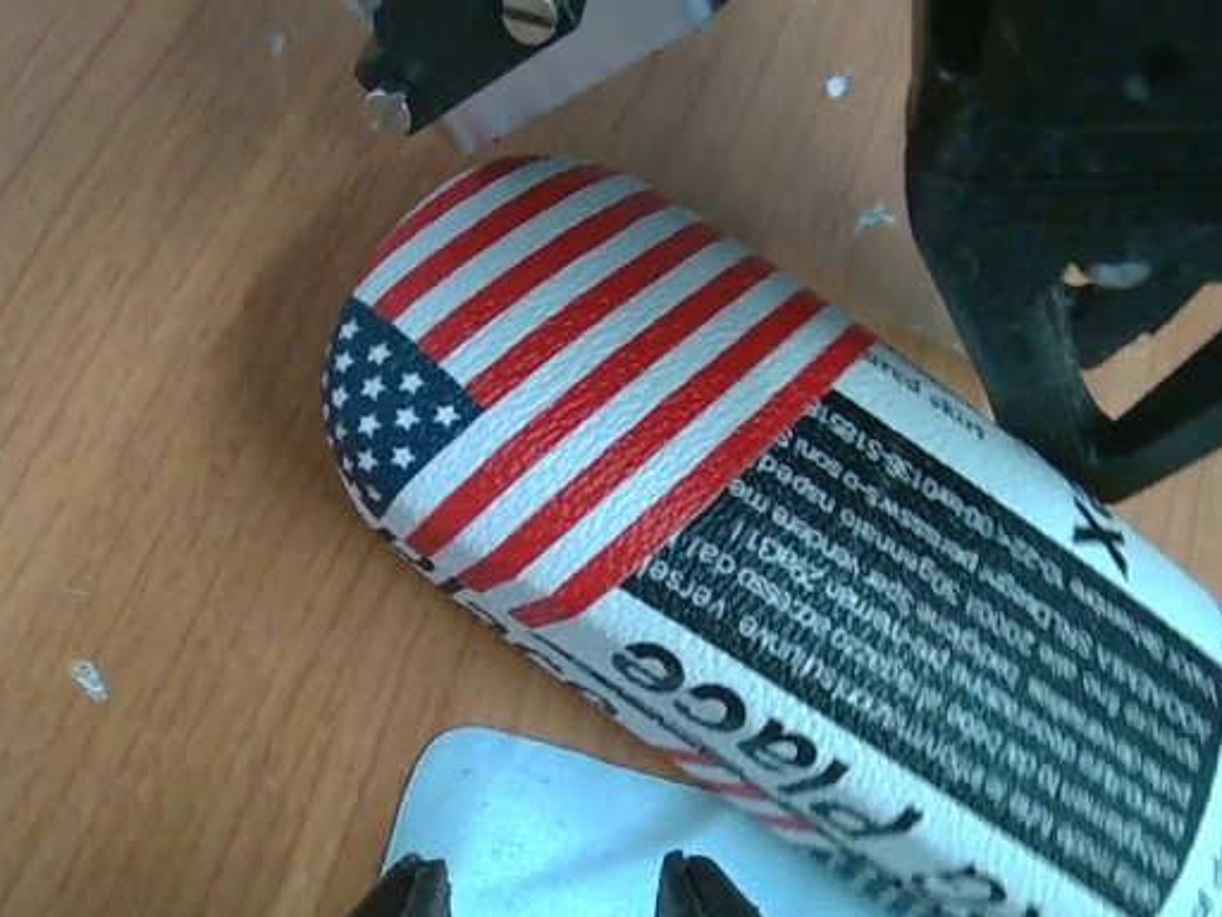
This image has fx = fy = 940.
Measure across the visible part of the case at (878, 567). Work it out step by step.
Physical span ≈ 5.9 cm
Endpoints: (719, 791), (982, 421)
Span in the image = sqrt((982 - 719)^2 + (791 - 421)^2) = 454 px
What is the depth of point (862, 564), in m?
0.106
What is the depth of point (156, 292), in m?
0.133
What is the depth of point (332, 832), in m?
0.127
